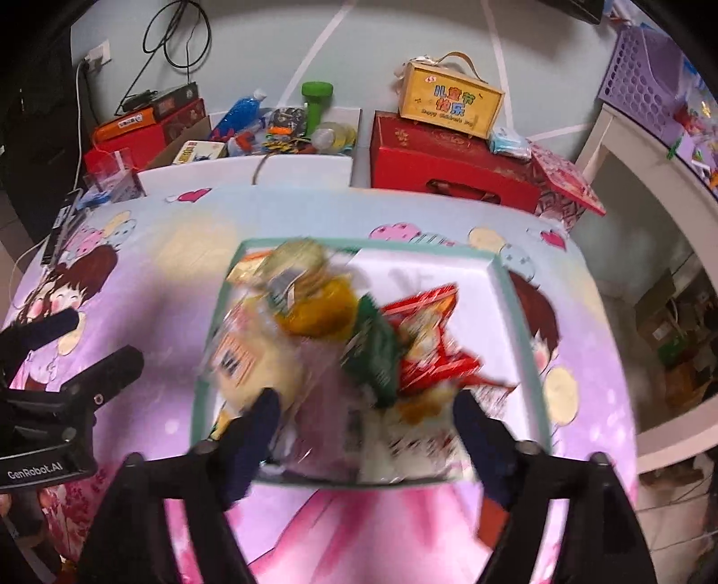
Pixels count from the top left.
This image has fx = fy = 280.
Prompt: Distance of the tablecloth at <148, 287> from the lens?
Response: 10.0in

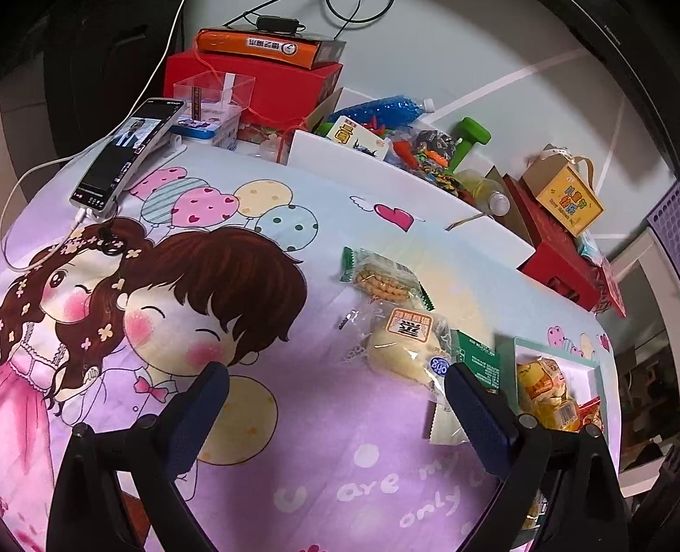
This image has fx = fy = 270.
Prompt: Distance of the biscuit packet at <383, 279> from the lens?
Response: 8.5in

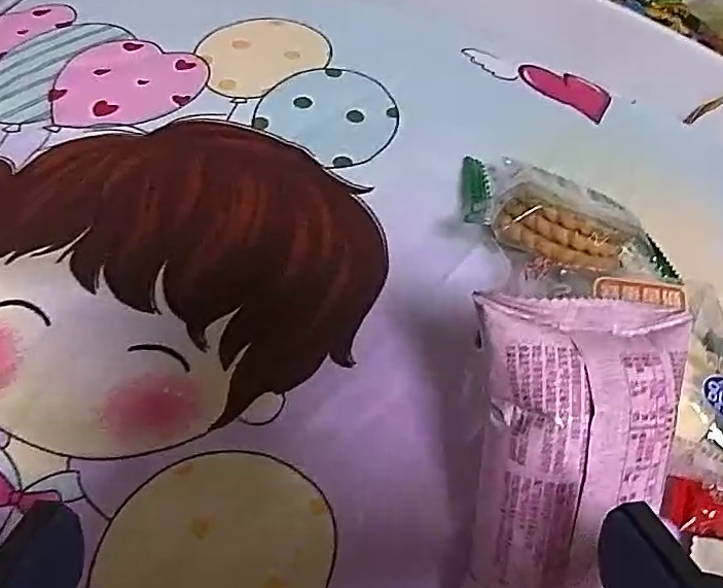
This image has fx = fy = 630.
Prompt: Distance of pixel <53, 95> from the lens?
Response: 9.1in

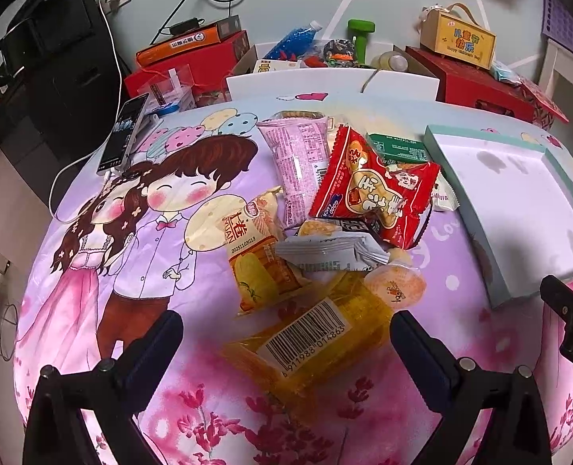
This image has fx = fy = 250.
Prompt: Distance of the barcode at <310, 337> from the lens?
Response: 4.9in

